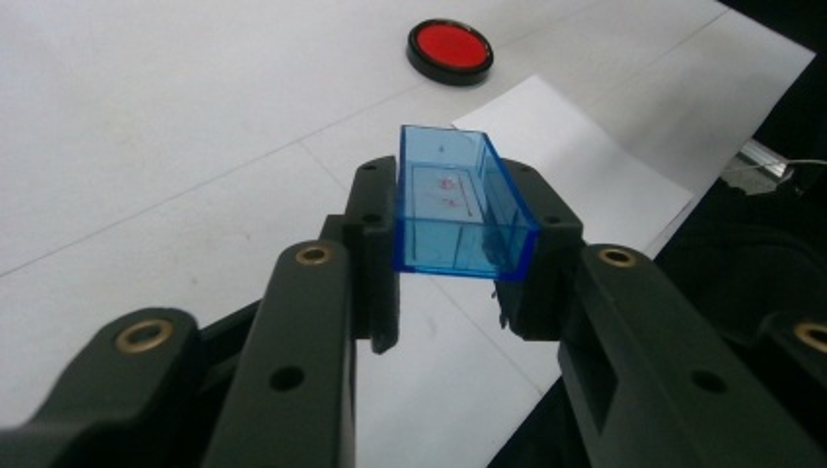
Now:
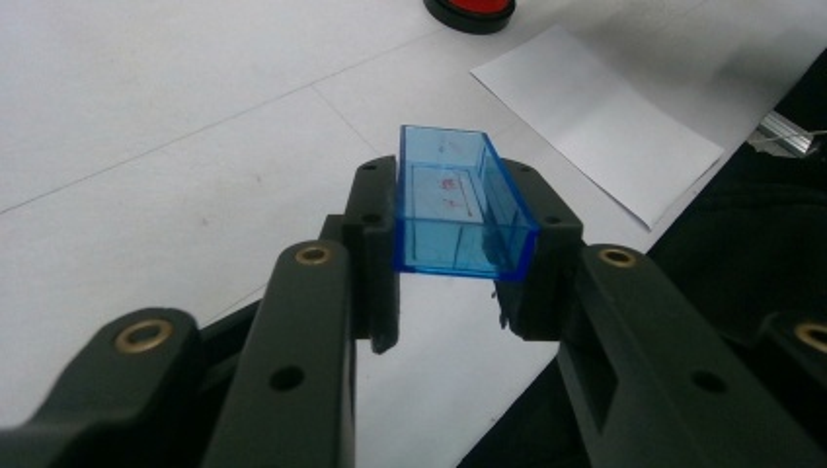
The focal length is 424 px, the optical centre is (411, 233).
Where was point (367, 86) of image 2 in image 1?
[353, 141]
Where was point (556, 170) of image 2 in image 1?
hidden
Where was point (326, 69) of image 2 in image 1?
[314, 125]
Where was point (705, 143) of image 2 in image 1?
[675, 187]
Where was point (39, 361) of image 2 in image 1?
hidden
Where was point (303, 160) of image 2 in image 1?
[291, 217]
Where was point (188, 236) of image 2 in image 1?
[178, 296]
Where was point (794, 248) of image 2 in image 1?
[763, 289]
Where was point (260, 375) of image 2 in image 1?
on the gripper
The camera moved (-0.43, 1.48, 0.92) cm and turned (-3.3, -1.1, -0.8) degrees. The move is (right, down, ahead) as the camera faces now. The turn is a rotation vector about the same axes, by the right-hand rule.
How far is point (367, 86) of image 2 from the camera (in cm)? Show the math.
Match in image 1: (353, 141)
Lens distortion: small
Without the rotation = (353, 141) rotated by (3.3, 1.1, 0.8) degrees = (362, 115)
Parallax in y = 115 - 86 = 29 px
Pixels from centre = 115 - 233 = -118 px
Depth = (focal length · move down - pixels from centre · move ahead) / parallax = (424 · 1.48 - (-118) · 0.92) / 29 = (627.52 - (-108.56)) / 29 = 736.08 / 29 = 25.4 cm
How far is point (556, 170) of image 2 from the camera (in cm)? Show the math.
Match in image 1: hidden, so can't triangulate
Depth ≈ 25.0 cm
